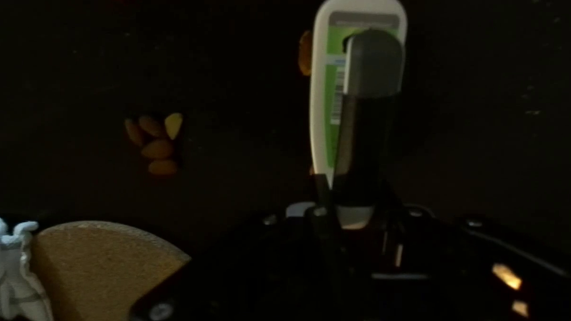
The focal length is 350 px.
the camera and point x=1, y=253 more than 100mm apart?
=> Yes
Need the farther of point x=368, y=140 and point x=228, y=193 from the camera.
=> Point x=228, y=193
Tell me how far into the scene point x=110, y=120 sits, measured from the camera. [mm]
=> 206mm
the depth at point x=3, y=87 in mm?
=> 205mm
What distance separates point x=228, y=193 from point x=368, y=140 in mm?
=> 109mm
